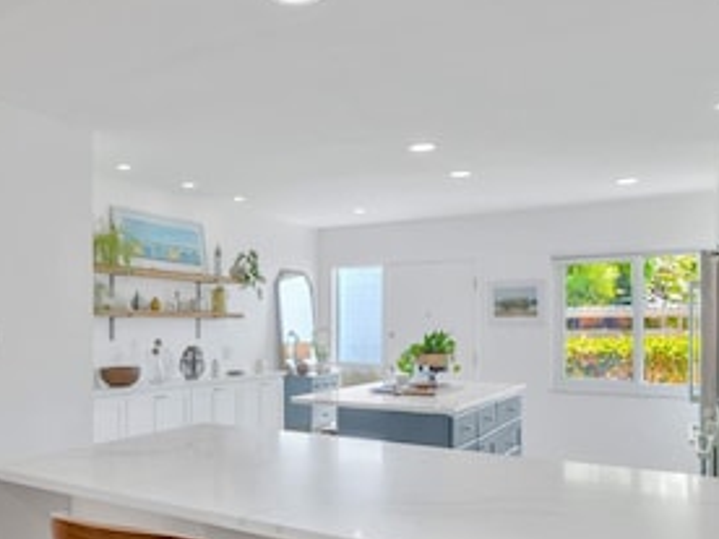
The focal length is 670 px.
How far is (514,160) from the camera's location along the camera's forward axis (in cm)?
473

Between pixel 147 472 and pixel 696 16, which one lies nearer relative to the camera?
pixel 147 472

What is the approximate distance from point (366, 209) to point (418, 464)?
4.80 metres

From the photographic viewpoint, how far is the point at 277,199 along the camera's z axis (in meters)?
5.84

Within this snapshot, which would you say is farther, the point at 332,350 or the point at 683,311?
the point at 332,350

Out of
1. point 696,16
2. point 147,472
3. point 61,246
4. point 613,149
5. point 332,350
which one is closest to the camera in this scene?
point 147,472

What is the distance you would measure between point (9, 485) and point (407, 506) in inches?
45.5

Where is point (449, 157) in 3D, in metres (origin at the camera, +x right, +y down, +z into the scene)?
(0.51, -0.69, 4.58)

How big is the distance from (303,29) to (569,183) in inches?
139

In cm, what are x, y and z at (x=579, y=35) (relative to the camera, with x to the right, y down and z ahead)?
(76, -84, 276)

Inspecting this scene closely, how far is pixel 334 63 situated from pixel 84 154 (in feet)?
5.10

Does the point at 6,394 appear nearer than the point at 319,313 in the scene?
Yes

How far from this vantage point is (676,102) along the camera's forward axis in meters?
3.68

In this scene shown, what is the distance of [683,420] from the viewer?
20.0 feet

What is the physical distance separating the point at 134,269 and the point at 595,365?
4161mm

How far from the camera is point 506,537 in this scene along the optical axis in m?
1.26

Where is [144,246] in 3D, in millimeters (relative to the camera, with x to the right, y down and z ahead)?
(-1760, -182, 5241)

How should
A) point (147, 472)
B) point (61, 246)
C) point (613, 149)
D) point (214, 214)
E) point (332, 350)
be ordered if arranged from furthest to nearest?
point (332, 350)
point (214, 214)
point (613, 149)
point (61, 246)
point (147, 472)

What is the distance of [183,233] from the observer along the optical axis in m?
5.70

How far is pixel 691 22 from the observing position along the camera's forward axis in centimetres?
272

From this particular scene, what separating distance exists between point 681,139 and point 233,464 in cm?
358

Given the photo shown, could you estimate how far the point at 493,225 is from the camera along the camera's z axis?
273 inches

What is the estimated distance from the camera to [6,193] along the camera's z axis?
9.99ft
